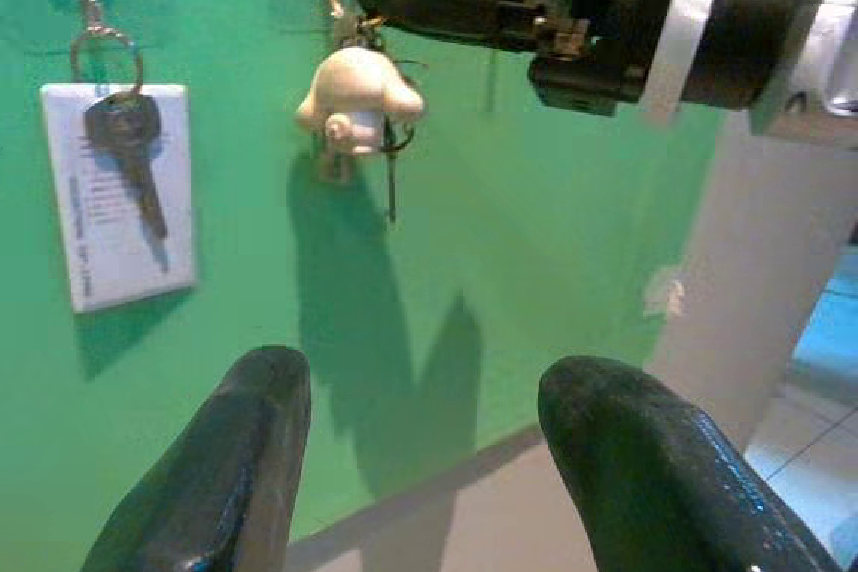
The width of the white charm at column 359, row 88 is 3.7 cm.
